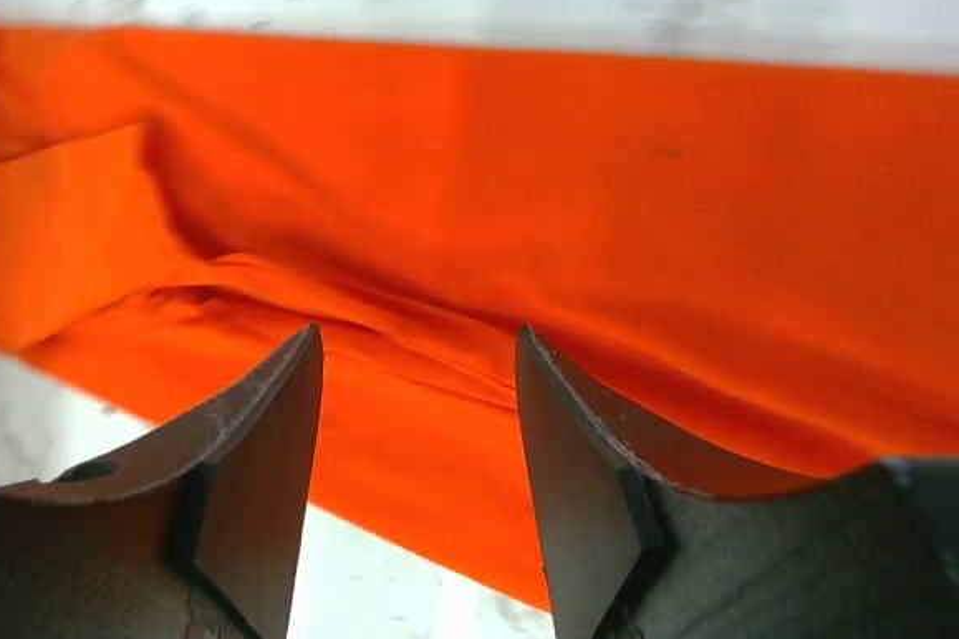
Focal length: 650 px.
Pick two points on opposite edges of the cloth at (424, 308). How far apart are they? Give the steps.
Actual size ≈ 20.7 cm
Edge pixels: (411, 548), (439, 47)
Apparent size = √((439 - 411)² + (548 - 47)²) = 502 px
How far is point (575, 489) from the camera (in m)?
0.09
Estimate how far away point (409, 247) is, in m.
0.26
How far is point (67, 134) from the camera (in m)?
0.32
